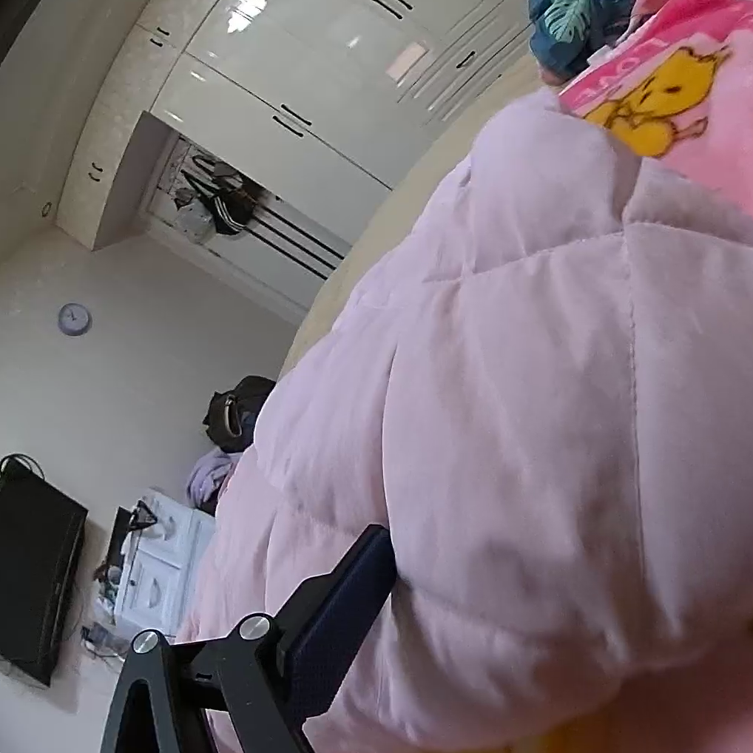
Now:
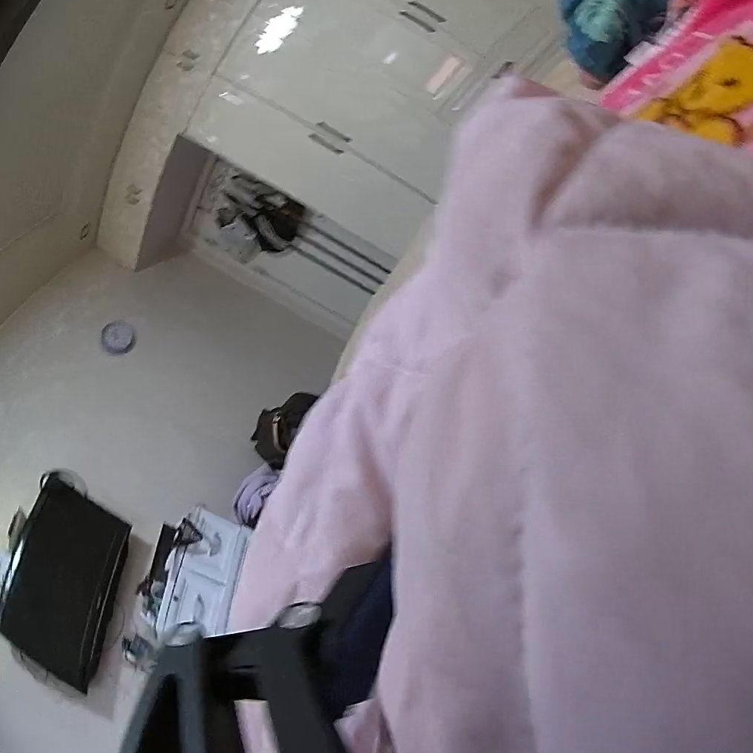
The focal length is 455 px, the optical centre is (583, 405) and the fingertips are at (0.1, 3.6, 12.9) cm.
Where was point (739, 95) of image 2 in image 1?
[680, 101]
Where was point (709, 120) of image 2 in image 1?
[652, 122]
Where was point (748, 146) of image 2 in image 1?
[680, 146]
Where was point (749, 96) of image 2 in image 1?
[688, 102]
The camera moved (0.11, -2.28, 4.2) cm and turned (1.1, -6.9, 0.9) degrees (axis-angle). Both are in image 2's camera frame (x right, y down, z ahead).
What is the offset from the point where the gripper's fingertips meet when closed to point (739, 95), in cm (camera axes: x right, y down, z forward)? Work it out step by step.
Match in image 1: (680, 101)
Lens distortion: too large to triangulate
Depth by eye: about 22.6 cm
Right of the camera: about 9.8 cm
Down from the camera: about -19.5 cm
From the fingertips = (right, down, depth) - fingertips = (9.8, -19.5, 22.6) - (0.1, 3.6, 12.9) = (9.7, -23.1, 9.7) cm
Between the fingers? no
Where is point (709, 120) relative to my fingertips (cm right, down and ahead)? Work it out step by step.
Match in image 1: (652, 122)
Lens distortion: too large to triangulate
Depth by eye: about 24.1 cm
Right of the camera: about 8.0 cm
Down from the camera: about -18.2 cm
From the fingertips = (right, down, depth) - fingertips = (8.0, -18.2, 24.1) - (0.1, 3.6, 12.9) = (7.9, -21.8, 11.2) cm
Between the fingers? no
